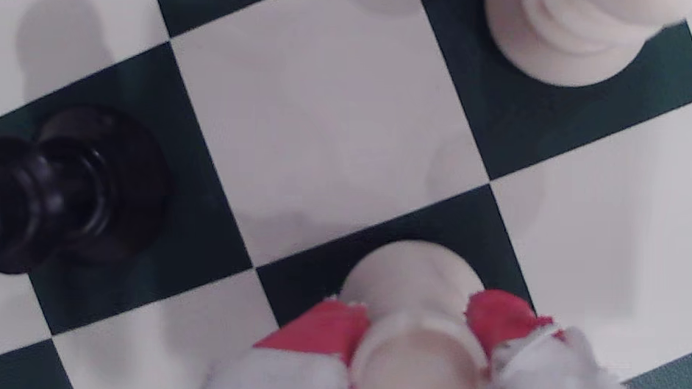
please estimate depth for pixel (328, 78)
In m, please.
0.128 m
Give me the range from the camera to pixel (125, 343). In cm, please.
13.4 cm
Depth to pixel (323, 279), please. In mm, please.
131 mm
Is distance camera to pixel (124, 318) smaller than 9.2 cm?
No
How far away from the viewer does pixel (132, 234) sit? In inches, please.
5.0 in
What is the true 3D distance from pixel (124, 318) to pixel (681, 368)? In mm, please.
85 mm
